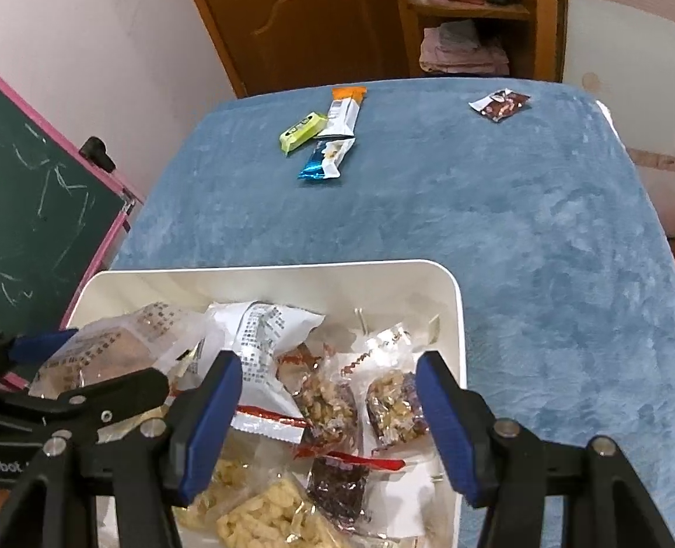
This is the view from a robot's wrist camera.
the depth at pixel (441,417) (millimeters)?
It's about 91 mm away.
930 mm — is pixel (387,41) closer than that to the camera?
No
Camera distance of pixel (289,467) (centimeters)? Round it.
Approximately 22 cm.
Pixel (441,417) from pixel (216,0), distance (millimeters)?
Straight line: 1739 mm.
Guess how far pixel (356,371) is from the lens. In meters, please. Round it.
Maybe 0.26 m.
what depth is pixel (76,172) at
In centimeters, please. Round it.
Somewhere near 62 cm.
